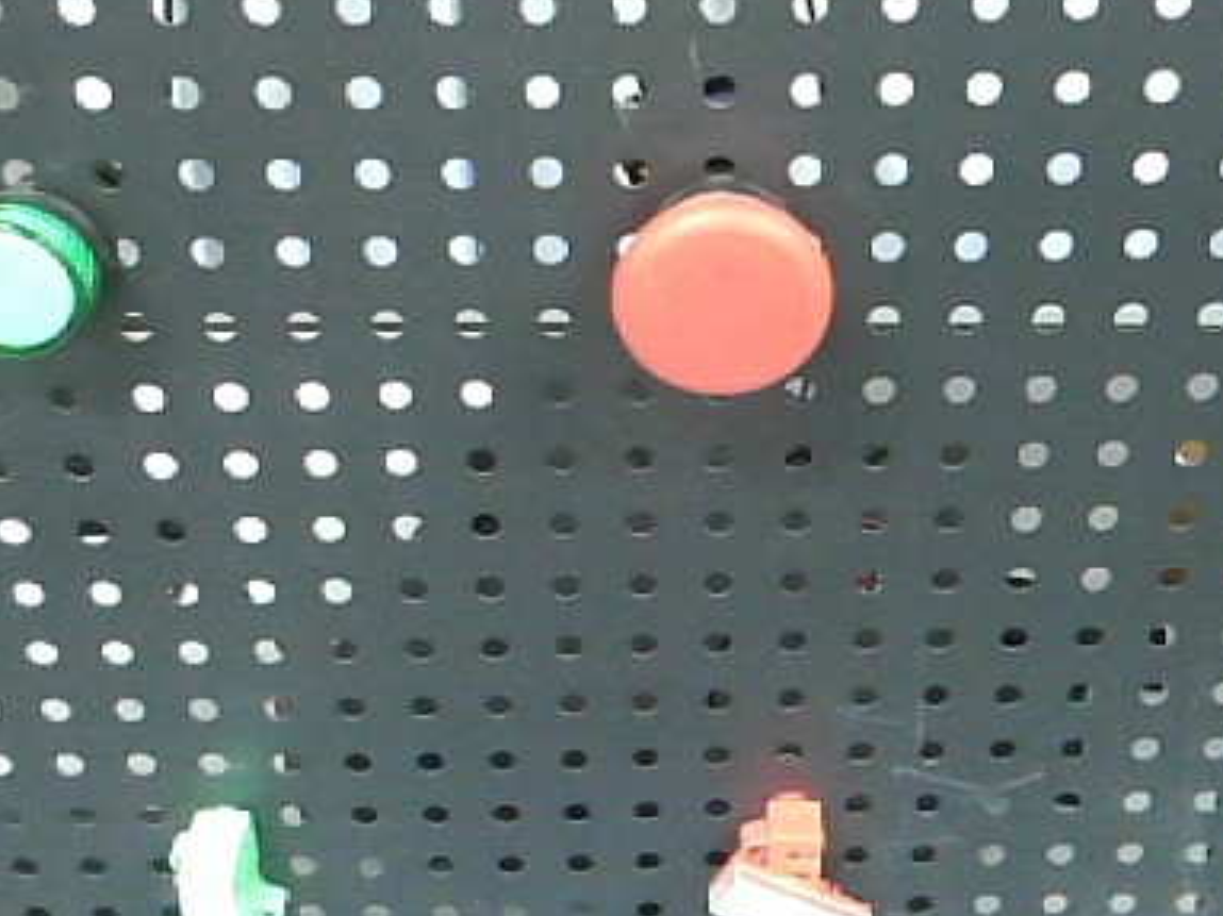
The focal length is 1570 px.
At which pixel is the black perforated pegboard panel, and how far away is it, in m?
(1036, 330), 0.300 m
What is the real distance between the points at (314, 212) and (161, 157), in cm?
2.8
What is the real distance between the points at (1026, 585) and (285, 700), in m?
0.161
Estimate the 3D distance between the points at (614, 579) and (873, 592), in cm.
5.4
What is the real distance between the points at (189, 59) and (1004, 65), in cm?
14.3
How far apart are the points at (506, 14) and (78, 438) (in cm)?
12.4
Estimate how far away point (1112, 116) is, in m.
0.281
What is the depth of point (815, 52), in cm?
27.6
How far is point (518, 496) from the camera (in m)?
0.317
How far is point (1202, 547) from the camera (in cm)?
32.7
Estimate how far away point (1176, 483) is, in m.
0.320
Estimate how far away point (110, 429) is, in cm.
30.8
